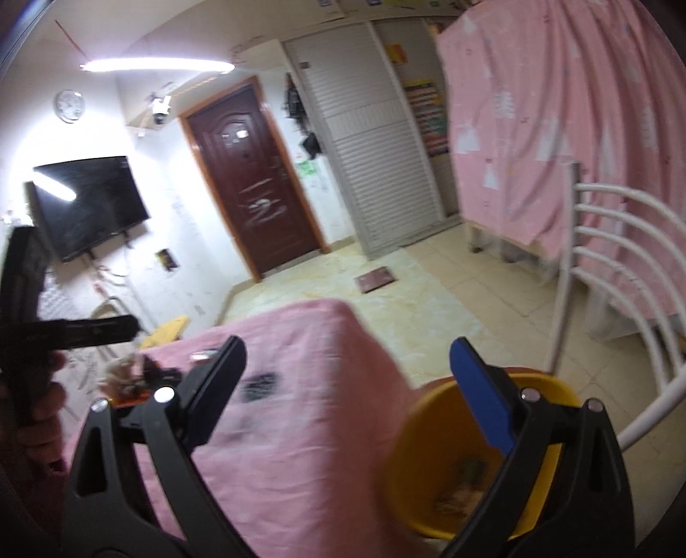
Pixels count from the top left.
Need the closer of pixel (x=277, y=201) and pixel (x=298, y=103) to the camera.
Should be pixel (x=298, y=103).
What is the Euclidean distance between pixel (x=298, y=103) and pixel (x=302, y=159)?
Roughly 0.72 m.
Tell me how far into the scene pixel (x=351, y=180) sits, measured from the camera.
That's 1.96 m.
Give me the range from the camera to pixel (x=461, y=71).
Roughly 1.10 m from the viewpoint.
